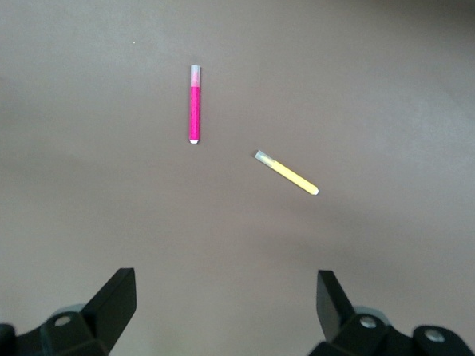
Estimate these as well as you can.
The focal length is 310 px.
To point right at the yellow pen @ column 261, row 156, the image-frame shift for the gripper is up.
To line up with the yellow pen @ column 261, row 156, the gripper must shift right.
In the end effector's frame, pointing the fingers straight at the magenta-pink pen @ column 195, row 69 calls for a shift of 7.8 cm to the left and 18.1 cm up.
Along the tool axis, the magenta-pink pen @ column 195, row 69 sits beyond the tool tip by 38.7 cm.
